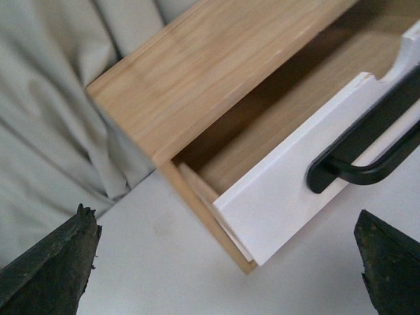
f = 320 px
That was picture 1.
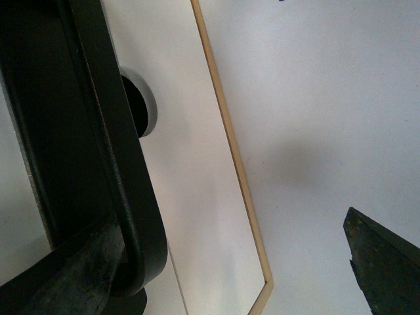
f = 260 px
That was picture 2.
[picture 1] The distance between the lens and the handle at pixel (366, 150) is 240mm.
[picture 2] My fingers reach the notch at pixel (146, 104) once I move 48mm left, 18mm up and 75mm forward.
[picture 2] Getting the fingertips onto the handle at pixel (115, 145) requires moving 42mm left, 28mm up and 1mm back.
